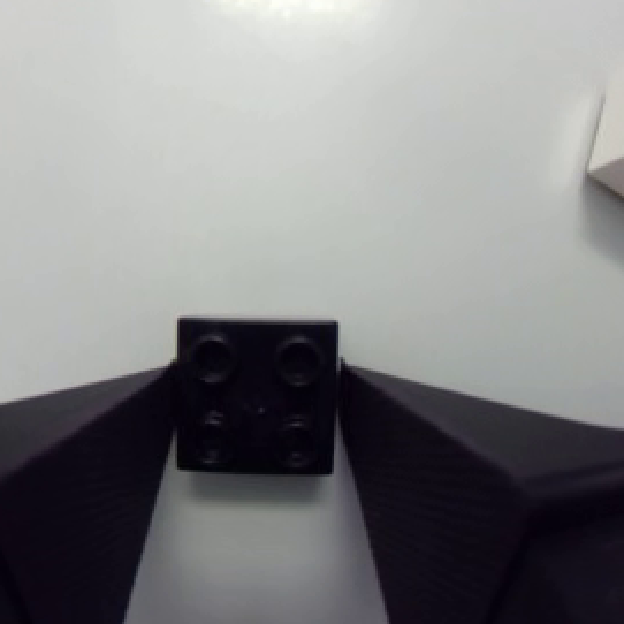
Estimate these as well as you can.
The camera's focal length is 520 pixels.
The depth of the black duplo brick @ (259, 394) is 9.4 centimeters.
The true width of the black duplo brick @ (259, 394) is 3.0 centimeters.
